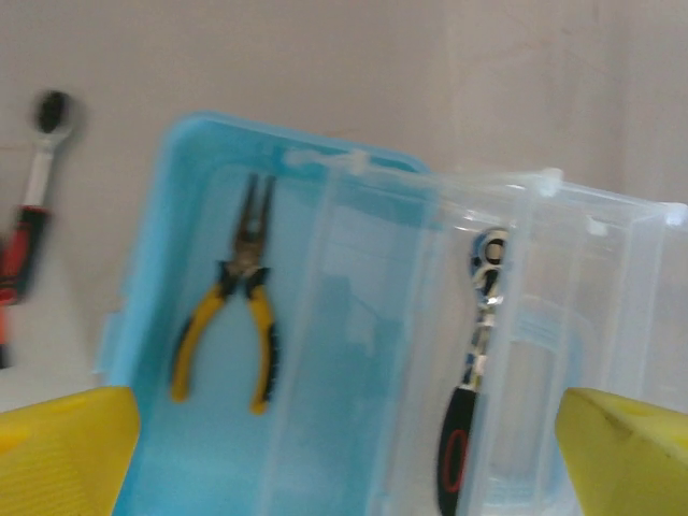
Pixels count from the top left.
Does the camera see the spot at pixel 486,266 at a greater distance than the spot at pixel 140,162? no
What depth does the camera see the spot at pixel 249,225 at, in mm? Maybe 293 millimeters.
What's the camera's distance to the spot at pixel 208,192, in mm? Somewhere near 296 millimeters.
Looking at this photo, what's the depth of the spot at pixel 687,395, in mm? The camera is 300 millimeters from the spot at pixel 687,395.
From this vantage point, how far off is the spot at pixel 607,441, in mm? It's 78 millimeters away.
